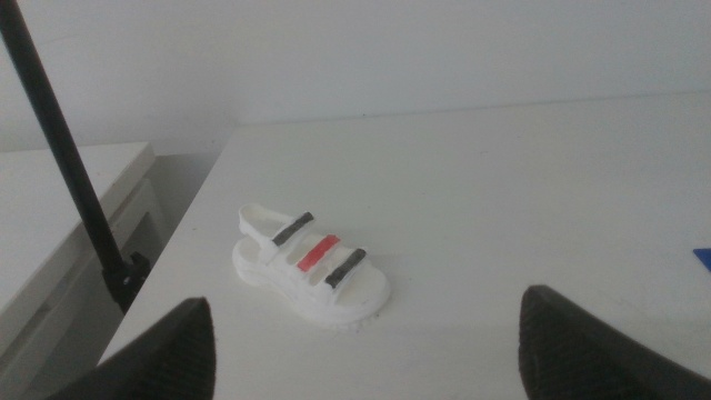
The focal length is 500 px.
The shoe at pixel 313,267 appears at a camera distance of 34.0 cm.
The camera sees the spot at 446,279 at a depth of 36.3 cm.
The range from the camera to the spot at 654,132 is 52.5 cm.
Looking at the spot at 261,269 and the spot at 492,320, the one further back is the spot at 261,269.
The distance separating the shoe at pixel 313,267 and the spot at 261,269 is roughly 5.3 cm.
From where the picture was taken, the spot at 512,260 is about 37.2 cm away.
